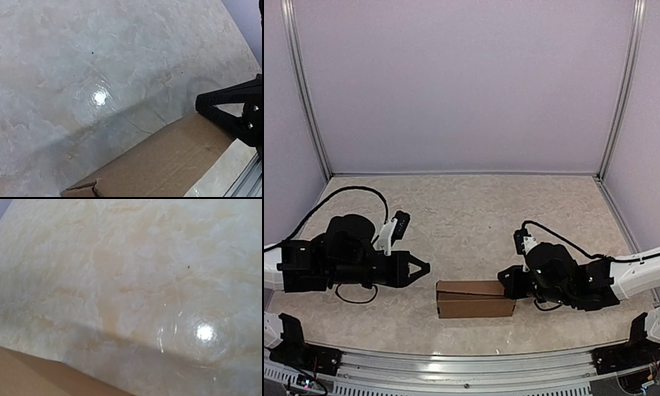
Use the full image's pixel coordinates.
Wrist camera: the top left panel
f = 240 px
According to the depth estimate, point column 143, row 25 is 396 mm from the camera.
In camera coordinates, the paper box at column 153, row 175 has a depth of 185 mm.
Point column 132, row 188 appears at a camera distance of 171 mm.
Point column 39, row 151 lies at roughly 237 mm from the camera.
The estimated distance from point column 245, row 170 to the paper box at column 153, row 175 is 299 mm.
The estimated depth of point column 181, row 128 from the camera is 228 mm.
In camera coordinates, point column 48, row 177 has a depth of 231 mm.
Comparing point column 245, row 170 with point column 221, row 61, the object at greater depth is point column 221, row 61.
